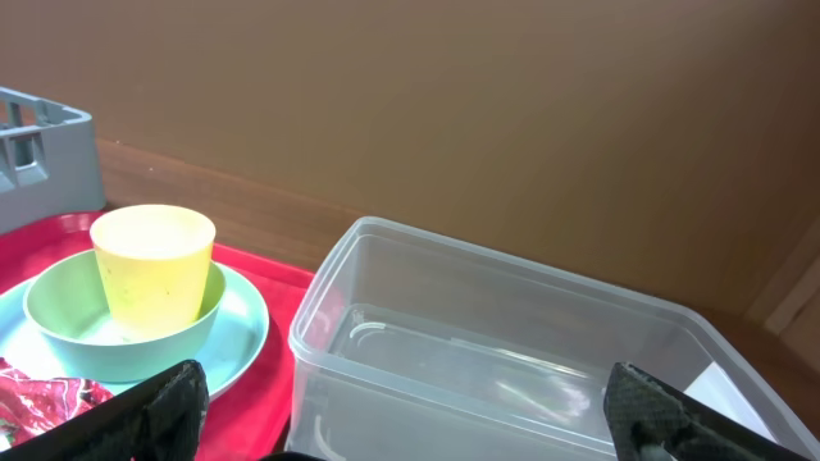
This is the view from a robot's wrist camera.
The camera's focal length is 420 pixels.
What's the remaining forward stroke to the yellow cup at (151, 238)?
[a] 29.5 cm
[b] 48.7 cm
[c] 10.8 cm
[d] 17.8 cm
[d]
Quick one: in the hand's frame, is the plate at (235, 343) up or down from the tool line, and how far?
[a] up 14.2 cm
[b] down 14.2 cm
[b]
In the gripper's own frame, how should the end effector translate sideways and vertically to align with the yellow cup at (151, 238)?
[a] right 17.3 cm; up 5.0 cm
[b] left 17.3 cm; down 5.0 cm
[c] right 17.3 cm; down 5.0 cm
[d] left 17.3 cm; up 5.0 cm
[b]
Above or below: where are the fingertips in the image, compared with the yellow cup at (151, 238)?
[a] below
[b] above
[a]
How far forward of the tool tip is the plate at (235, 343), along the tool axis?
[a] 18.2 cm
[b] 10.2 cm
[a]
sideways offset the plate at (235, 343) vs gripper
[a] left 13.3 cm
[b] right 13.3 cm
[a]
